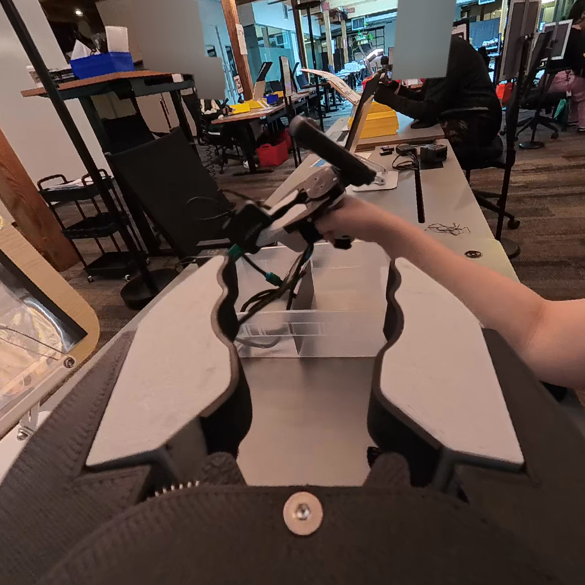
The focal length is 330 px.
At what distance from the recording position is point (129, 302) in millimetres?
2135

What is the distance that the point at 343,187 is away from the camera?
424mm

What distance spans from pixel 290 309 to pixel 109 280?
2480 mm

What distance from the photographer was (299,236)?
0.465m

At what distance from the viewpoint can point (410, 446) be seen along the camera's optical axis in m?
0.066

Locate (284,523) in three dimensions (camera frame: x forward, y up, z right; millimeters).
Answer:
(51, -34, -1)

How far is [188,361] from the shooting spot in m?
0.083

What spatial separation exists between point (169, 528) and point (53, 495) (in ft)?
0.077

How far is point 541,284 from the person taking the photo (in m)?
1.626

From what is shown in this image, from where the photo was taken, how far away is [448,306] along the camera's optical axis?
0.313 ft

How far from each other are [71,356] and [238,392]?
16.37 inches

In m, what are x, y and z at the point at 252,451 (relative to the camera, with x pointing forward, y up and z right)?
(0.419, -0.194, -0.046)

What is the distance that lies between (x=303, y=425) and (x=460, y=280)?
276 millimetres

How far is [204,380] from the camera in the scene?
78 mm

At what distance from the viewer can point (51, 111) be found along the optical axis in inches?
184.85

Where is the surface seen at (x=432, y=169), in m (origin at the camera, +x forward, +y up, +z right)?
(1.310, 0.502, 0.576)
